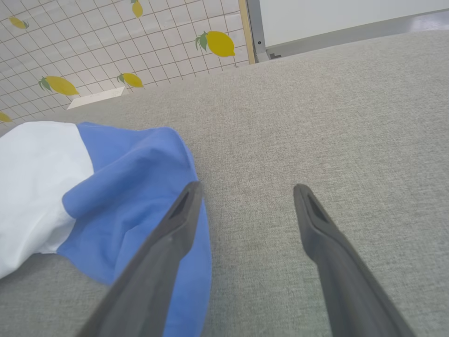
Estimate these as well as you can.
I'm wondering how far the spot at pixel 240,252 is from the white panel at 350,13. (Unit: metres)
~0.963 metres
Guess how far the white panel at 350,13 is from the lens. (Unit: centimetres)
~76.4 centimetres
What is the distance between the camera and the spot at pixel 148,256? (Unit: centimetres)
~7.0 centimetres
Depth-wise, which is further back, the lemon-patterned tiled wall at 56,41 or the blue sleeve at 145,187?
the lemon-patterned tiled wall
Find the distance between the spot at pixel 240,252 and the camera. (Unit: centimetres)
~14.1 centimetres
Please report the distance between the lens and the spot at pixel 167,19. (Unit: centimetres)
~65.3 centimetres
